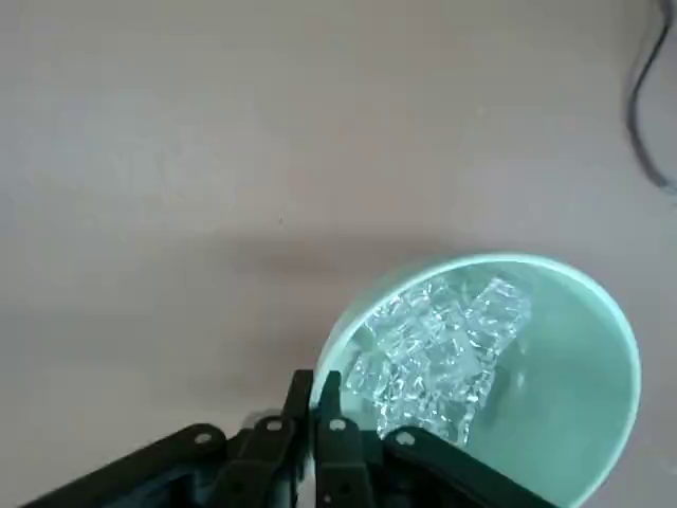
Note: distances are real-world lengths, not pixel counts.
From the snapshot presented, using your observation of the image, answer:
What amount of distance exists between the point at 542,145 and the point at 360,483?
0.282m

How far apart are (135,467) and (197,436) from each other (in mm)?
15

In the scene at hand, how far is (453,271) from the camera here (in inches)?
6.05

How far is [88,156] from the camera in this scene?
24.8 centimetres

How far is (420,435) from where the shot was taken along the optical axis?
4.02 inches

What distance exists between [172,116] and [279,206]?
85 mm

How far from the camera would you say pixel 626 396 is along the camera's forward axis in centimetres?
14.3

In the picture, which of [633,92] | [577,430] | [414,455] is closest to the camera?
[414,455]

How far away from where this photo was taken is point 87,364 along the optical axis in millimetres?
263

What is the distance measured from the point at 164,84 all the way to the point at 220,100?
34 mm

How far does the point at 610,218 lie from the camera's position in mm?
305

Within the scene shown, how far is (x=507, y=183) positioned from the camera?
0.289 metres

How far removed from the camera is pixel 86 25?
0.239 m

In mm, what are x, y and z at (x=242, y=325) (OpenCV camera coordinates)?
(-65, 44, 275)

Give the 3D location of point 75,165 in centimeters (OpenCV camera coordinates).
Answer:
(-16.1, -5.7, 24.8)

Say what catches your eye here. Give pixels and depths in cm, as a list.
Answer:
- small sage-green bowl (571,413): 15.5 cm

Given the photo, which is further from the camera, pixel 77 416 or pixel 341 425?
pixel 77 416
